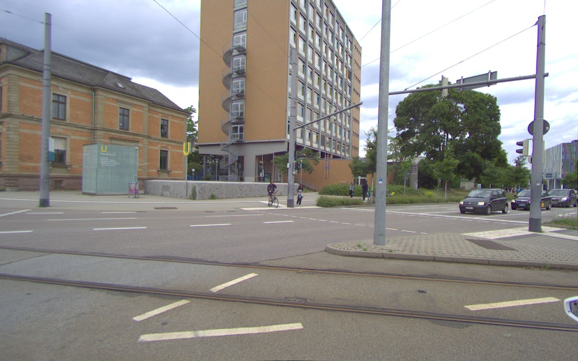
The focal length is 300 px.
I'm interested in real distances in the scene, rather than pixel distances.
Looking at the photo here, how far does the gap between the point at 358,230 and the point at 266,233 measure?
3.11 meters

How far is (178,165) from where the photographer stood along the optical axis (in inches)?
1678

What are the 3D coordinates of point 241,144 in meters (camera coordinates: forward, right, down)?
(49.17, -8.17, -6.06)

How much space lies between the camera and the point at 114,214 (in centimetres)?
1258

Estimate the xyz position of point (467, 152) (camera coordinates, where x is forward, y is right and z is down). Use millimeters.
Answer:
(45712, 27277, -4526)

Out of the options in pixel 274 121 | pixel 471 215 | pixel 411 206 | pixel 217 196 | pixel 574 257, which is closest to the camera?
pixel 574 257

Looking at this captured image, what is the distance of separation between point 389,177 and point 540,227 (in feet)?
154

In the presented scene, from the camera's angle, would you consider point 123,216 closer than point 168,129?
Yes

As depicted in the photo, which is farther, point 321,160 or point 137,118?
point 321,160

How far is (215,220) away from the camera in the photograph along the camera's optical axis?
37.8 feet

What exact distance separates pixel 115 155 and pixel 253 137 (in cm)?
2430

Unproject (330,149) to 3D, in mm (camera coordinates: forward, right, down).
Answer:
(63746, 8495, -6815)

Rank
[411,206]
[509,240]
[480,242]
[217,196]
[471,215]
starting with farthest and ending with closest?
1. [217,196]
2. [411,206]
3. [471,215]
4. [509,240]
5. [480,242]

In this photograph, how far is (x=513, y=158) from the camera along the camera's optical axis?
46.3 meters

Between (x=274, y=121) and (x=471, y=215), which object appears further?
(x=274, y=121)

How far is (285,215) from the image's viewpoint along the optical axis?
46.3 ft

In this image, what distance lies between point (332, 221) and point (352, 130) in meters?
69.5

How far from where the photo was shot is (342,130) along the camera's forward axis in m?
72.0

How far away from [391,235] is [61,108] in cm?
4057

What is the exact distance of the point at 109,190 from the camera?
25234mm

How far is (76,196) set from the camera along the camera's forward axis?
65.1 ft

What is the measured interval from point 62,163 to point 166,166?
1250 cm

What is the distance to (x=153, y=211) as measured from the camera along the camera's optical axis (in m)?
14.1
